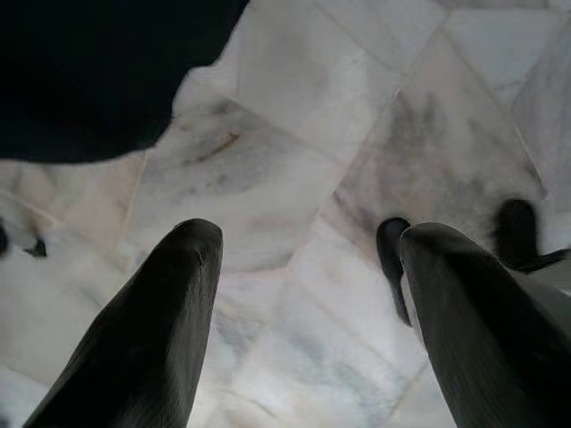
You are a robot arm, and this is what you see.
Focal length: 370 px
- What is the depth value of the spot at column 256, row 283?
- 66.0 cm
- Depth of the spot at column 45, row 378 from the viewer?
- 72.8 cm
- Estimate the camera's range to the marble floor @ column 294, row 178.
- 64.3 cm
- Can you estimate how far the spot at column 70, row 217 is from the spot at column 45, row 378?
- 34.0 cm
- How far does the spot at column 53, row 238 lie from the point of view of this shot?
- 68.0 cm
- Of the spot at column 198, row 182 and the spot at column 406, row 233, which has the smaller depth?
- The spot at column 406, row 233
